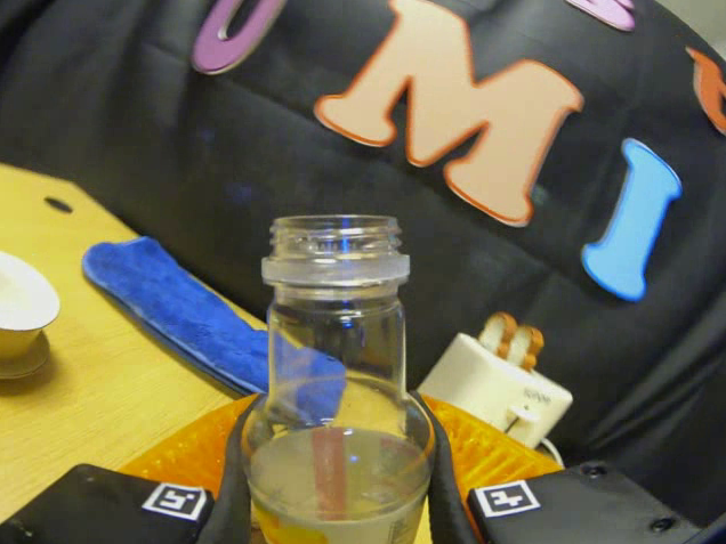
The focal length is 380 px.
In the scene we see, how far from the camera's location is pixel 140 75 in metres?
0.520

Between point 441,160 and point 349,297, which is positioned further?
point 441,160

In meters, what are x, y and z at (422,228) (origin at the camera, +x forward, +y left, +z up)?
(0.517, -0.087, 0.070)

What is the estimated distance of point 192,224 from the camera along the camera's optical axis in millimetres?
551

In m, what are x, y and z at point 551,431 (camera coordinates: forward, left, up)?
(0.551, -0.349, -0.344)

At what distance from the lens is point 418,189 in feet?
1.669

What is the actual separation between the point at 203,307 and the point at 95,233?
0.293 meters

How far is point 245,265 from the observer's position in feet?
1.811

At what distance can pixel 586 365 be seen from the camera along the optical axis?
0.524 meters

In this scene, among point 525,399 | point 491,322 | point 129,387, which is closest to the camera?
point 129,387

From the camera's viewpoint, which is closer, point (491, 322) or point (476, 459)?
point (476, 459)

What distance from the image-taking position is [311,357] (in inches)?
3.94

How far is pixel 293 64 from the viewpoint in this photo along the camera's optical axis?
1.602 feet

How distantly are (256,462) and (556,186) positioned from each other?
22.24 inches

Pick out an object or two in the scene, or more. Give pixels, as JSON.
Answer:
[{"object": "clear glass water bottle", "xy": [336, 411]}]

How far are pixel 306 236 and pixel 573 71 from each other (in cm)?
66.5

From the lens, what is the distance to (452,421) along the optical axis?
121 mm

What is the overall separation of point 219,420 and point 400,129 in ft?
1.613
